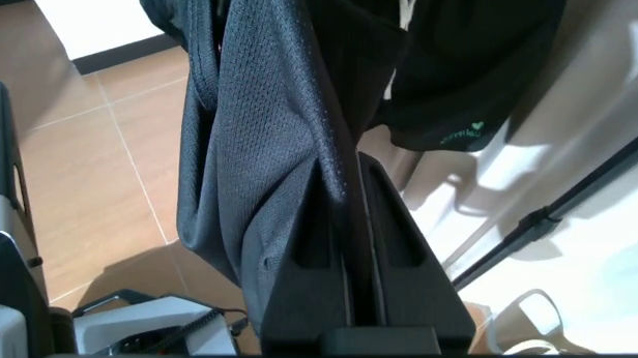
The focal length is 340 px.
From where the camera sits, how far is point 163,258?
1.170 metres

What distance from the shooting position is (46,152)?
1.368 meters

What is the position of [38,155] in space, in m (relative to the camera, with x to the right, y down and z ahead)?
(-1.157, -0.096, 1.355)

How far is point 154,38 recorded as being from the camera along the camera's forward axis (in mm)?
1706

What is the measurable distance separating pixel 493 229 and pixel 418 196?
25.7 cm

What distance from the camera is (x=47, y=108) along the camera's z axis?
1496mm

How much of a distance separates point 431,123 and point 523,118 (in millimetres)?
189

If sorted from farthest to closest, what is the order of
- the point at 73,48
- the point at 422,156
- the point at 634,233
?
the point at 73,48, the point at 422,156, the point at 634,233

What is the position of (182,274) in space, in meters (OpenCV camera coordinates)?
(-0.470, 0.329, 1.143)

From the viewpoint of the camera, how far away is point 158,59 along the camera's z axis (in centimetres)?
174.8

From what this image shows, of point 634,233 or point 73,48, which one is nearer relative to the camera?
point 634,233

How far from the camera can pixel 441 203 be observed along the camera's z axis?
1028mm

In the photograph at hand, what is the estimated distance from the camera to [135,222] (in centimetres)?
123.2

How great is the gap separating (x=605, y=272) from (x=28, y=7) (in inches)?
111.66

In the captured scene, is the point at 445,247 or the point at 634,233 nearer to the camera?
the point at 634,233

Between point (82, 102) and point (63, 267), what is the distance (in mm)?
808

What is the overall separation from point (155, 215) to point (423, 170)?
3.217 ft

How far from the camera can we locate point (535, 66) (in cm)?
53.0

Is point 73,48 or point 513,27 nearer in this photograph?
point 513,27

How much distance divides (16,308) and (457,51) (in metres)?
0.655

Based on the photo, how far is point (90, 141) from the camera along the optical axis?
4.653 ft

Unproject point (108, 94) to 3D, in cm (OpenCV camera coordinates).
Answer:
(-100.9, -40.4, 157.5)

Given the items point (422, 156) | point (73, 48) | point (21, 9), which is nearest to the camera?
point (422, 156)
